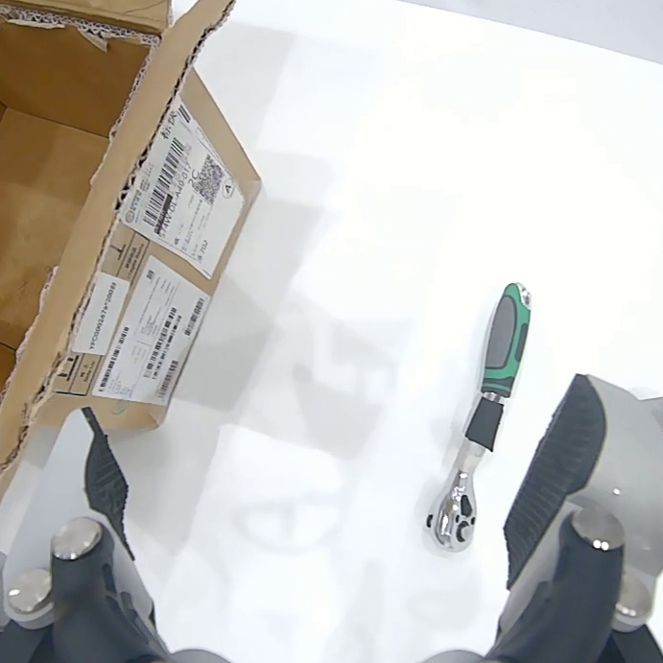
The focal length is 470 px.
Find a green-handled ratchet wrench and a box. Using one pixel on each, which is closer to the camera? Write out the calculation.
Green-handled ratchet wrench: at (452, 521), depth ≈ 33.6 cm
Box: at (4, 191), depth ≈ 43.2 cm
Comparison: 33.6 < 43.2
Closer: green-handled ratchet wrench
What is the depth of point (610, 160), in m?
0.365
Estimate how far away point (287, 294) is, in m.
0.392
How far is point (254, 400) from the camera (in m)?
0.385
